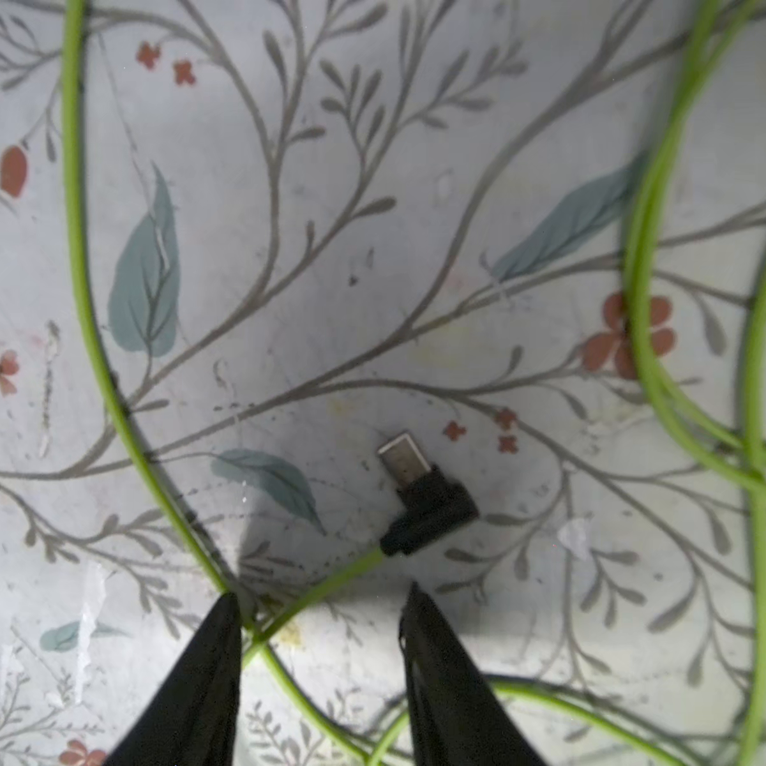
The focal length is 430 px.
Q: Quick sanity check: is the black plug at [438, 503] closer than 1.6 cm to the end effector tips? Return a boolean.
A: False
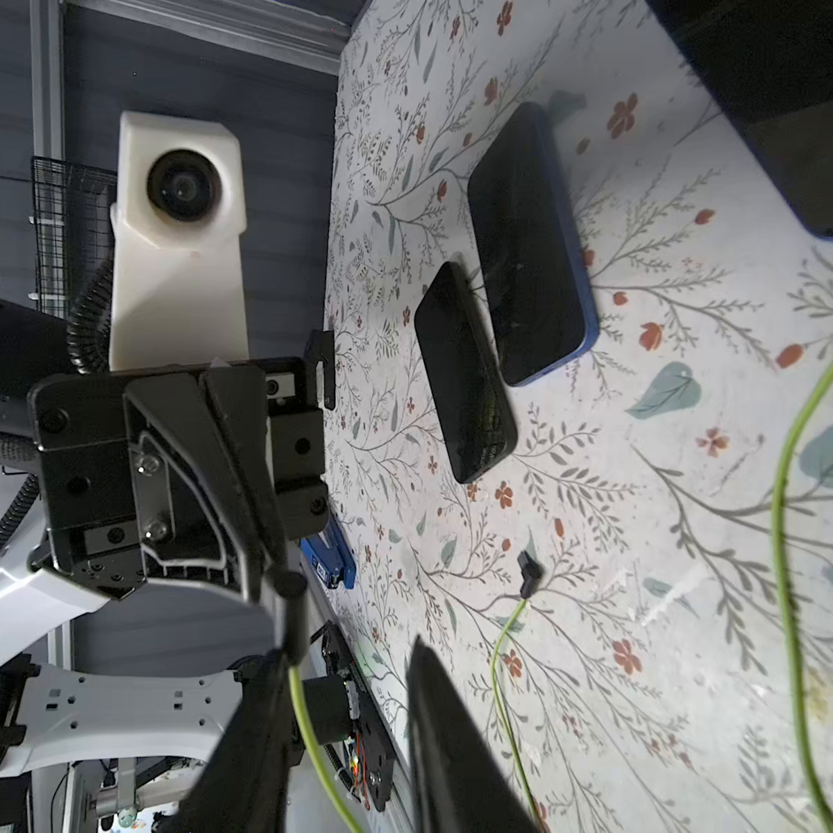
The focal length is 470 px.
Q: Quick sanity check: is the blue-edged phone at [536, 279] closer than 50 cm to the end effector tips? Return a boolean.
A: True
